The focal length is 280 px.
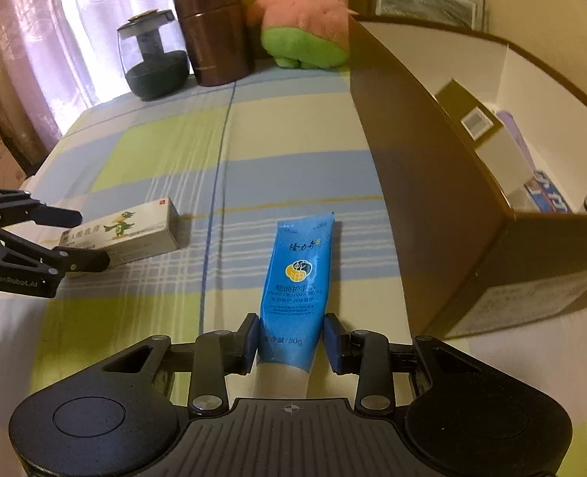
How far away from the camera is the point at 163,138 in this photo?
34.1 centimetres

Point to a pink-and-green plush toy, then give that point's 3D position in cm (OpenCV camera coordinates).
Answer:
(307, 28), at (2.1, -31.8, 34.9)

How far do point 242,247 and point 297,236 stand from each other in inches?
2.21

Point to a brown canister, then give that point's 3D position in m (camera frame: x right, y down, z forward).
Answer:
(211, 35), at (-0.129, -0.328, 0.364)

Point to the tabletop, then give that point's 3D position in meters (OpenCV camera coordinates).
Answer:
(291, 146), at (-0.001, -0.096, 0.292)

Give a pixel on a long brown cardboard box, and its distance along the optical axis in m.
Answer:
(426, 185), 0.130 m

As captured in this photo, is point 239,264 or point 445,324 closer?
point 445,324

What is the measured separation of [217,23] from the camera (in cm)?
35.1

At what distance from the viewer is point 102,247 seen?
0.644 ft

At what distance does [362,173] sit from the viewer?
25.5 cm

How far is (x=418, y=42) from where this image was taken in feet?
0.936

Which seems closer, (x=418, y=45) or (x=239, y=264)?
(x=239, y=264)

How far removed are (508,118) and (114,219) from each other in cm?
44.7

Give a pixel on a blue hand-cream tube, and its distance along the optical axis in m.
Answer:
(297,269), 0.161 m

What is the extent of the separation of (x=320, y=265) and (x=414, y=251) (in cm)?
5.6

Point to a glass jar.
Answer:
(154,55)

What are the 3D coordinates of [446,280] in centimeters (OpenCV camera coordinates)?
(6.6, 1.7, 11.1)

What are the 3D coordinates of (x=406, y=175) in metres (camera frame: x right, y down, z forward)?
(0.068, -0.038, 0.163)

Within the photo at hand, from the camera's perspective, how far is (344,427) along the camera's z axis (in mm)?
49

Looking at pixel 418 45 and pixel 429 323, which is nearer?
pixel 429 323

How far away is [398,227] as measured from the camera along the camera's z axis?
192 millimetres

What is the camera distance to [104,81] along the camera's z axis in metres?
1.104

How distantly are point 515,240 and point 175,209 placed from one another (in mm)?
242
